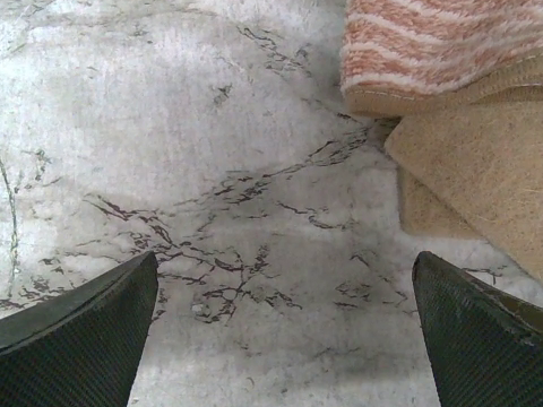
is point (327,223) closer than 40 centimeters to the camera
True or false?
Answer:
True
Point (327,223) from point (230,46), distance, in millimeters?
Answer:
approx 94 millimeters
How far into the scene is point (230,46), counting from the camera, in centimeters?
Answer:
About 20.8 centimeters from the camera.
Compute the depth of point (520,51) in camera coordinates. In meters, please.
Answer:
The camera is 0.117 meters from point (520,51).
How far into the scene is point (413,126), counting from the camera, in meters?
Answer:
0.173 meters, roughly.
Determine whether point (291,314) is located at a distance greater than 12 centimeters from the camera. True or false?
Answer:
True
